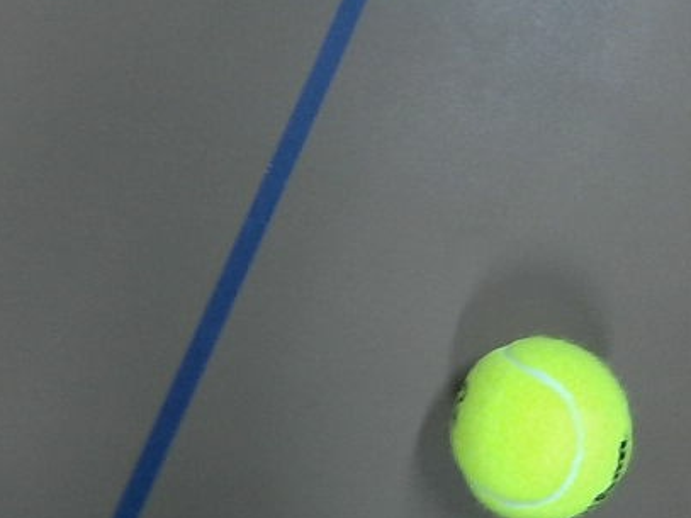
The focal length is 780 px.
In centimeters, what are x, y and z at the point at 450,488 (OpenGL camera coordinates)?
(4.6, -10.0, -35.0)

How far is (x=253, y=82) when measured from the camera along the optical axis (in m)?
0.348

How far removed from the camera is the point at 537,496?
292 mm

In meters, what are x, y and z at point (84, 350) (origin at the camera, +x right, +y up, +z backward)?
(-0.112, -0.039, -0.348)

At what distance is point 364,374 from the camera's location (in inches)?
13.77

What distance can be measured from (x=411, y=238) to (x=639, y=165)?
0.364 ft

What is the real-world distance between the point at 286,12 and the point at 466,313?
0.158 m

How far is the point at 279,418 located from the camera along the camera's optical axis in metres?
0.349

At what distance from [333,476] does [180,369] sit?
0.081 metres

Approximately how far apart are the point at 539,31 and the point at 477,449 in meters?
0.188

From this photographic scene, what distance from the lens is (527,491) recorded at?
292 millimetres

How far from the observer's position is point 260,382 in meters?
0.349

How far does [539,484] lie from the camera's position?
0.290 metres

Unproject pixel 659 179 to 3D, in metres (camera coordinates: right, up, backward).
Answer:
(0.145, 0.037, -0.352)

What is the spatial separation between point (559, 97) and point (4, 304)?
261 mm

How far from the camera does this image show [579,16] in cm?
35.1

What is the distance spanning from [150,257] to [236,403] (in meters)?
0.074

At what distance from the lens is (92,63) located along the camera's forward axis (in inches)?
13.67
